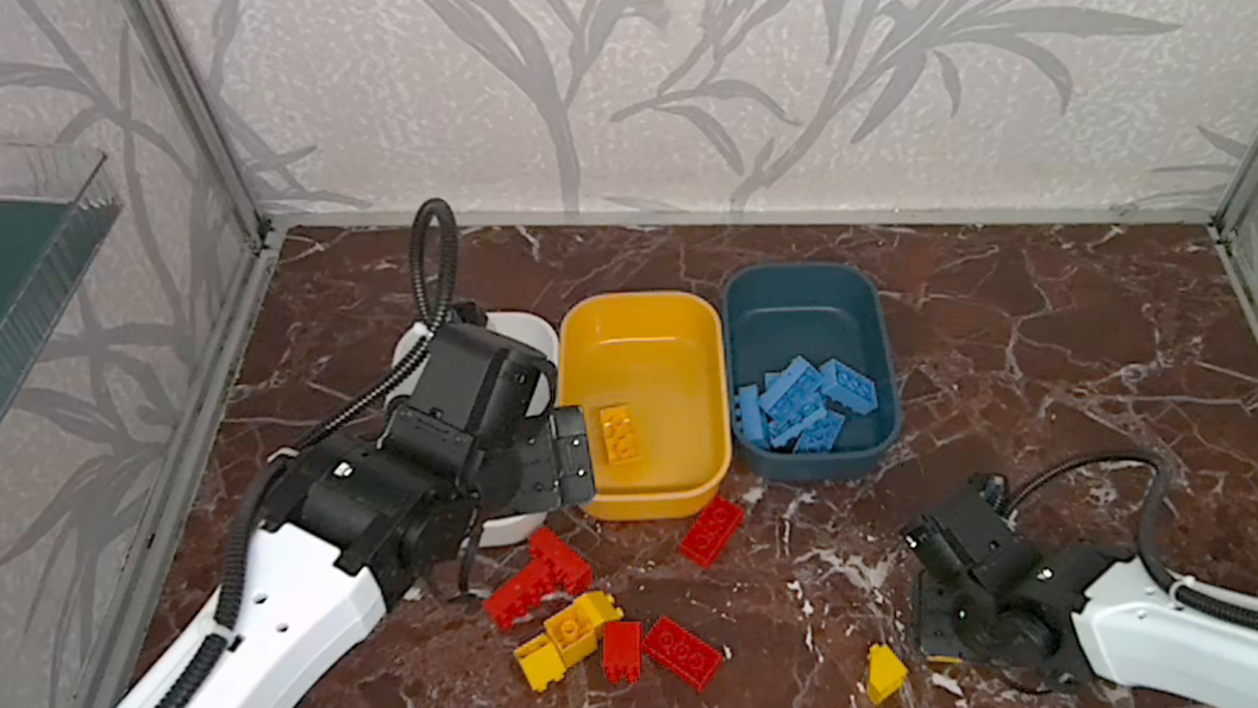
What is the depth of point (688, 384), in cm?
107.6
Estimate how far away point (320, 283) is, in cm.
117.7
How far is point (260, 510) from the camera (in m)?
0.51
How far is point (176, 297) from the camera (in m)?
1.13
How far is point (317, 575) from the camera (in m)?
0.48
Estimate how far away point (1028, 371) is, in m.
1.09
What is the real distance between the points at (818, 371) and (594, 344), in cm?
23.5
